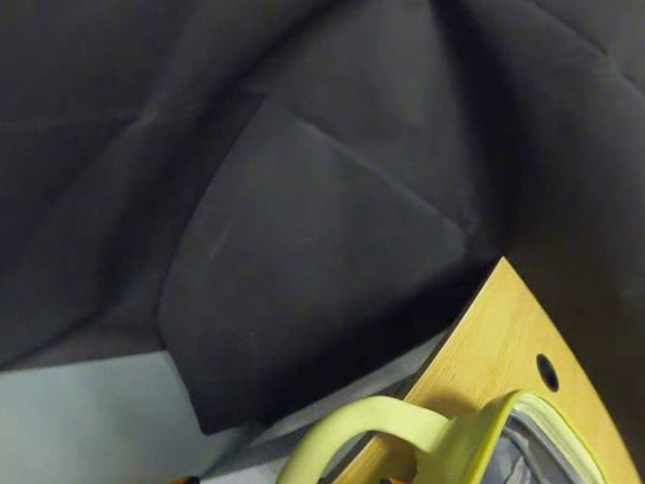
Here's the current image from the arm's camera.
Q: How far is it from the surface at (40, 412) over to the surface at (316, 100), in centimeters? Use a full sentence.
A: The surface at (40, 412) and the surface at (316, 100) are 81.4 centimeters apart.
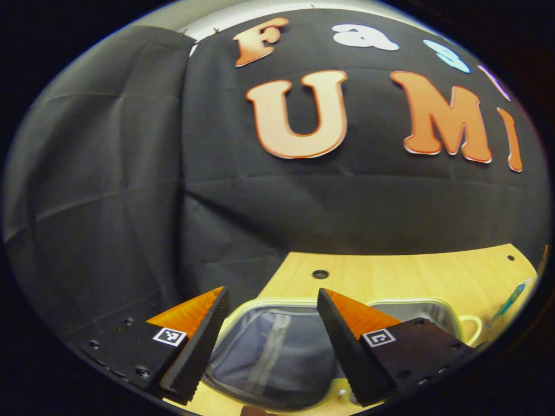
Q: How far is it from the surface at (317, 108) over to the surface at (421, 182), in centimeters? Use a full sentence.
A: The surface at (317, 108) and the surface at (421, 182) are 39.9 centimeters apart.
